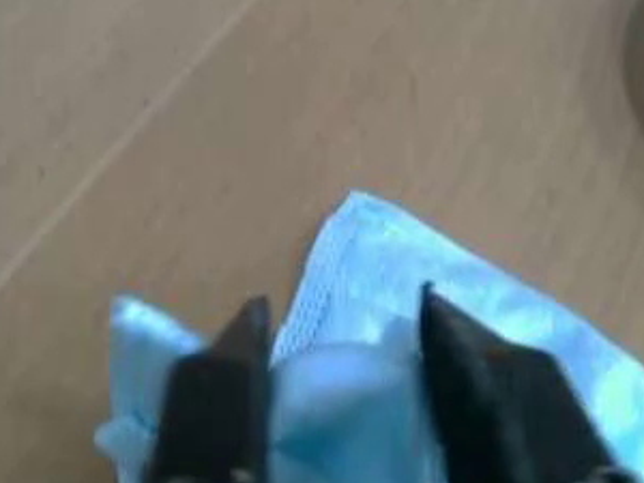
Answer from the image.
**Question:** Does the gap between the lens and the spot at <262, 456> exceed 0.06 m?
(a) No
(b) Yes
**Answer:** b

**Question:** does the camera sit more than 0.05 m from the spot at <256, 432>
(a) Yes
(b) No
**Answer:** a

**Question:** please estimate depth for the spot at <604, 155>
(a) 0.424 m
(b) 0.207 m
**Answer:** b

